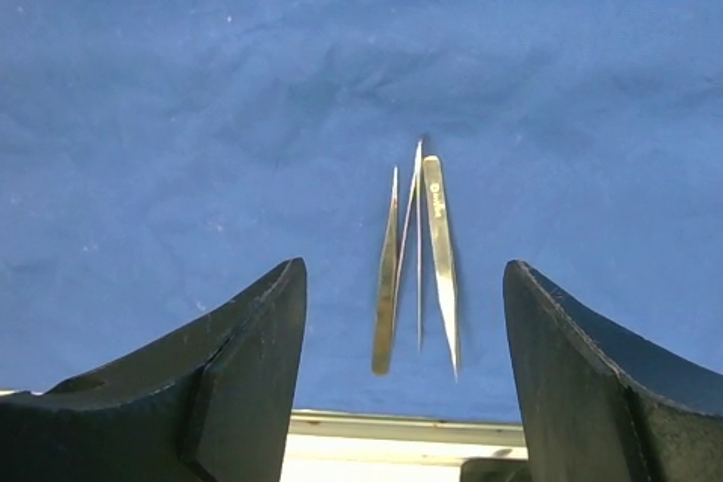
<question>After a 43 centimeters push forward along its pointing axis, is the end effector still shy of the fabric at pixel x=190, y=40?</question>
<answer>No.</answer>
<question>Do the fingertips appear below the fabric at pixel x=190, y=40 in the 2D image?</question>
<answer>Yes.</answer>
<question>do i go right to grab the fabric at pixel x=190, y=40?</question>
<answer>No.</answer>
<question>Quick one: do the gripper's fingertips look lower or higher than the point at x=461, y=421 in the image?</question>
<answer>Higher.</answer>
